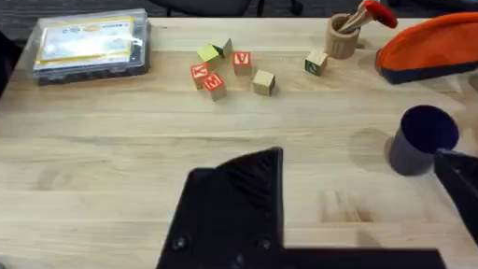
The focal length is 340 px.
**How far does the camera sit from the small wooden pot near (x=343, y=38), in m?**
around 0.592 m

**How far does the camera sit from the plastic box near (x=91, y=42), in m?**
around 0.610 m

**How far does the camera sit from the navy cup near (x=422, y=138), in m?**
around 0.510 m

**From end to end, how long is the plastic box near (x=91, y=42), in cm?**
around 24.3 cm

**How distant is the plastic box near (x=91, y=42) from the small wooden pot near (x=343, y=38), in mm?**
around 448 mm

